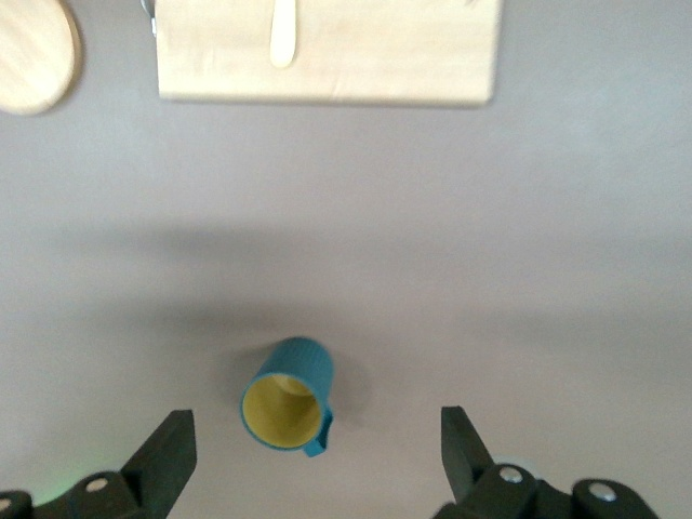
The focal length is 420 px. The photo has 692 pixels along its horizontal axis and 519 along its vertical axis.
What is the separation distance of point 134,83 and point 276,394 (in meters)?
0.356

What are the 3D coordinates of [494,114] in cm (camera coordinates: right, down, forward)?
(14.2, -14.3, 40.4)

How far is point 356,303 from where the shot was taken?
461mm

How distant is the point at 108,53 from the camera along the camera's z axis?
0.417m

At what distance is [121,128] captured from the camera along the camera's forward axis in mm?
434

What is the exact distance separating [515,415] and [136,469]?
0.452 metres

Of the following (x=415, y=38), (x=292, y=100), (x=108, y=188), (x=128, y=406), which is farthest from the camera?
(x=128, y=406)

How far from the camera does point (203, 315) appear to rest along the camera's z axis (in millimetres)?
476

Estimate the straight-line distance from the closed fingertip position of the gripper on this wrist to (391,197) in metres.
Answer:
0.301

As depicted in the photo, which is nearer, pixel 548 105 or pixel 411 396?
pixel 548 105

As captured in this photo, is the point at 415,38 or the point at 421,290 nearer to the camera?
the point at 415,38

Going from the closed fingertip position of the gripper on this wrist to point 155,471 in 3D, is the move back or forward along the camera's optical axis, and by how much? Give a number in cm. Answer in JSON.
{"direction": "back", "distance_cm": 4.6}

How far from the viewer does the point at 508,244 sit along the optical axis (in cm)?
43.1

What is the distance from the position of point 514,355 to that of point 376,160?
0.258 m

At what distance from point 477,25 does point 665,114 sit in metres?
0.197

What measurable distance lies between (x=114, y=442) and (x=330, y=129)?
47.3 cm

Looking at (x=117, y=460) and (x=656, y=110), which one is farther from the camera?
(x=117, y=460)

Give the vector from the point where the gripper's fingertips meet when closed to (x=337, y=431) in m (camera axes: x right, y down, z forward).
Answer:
(-0.002, 0.145, 0.337)

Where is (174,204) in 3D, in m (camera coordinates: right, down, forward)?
(-0.187, -0.061, 0.449)

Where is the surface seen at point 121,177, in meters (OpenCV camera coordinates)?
(-0.244, -0.090, 0.447)

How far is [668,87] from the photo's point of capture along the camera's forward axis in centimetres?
38.3

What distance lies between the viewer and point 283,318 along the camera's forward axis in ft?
1.536

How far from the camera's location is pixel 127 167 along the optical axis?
444 millimetres

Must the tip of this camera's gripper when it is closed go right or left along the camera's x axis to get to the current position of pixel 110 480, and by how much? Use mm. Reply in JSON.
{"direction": "left", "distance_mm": 50}

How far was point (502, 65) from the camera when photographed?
1.288ft

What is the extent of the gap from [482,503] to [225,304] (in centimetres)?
41.4

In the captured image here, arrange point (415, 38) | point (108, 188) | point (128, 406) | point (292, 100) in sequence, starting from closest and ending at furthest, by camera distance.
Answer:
point (415, 38) < point (292, 100) < point (108, 188) < point (128, 406)
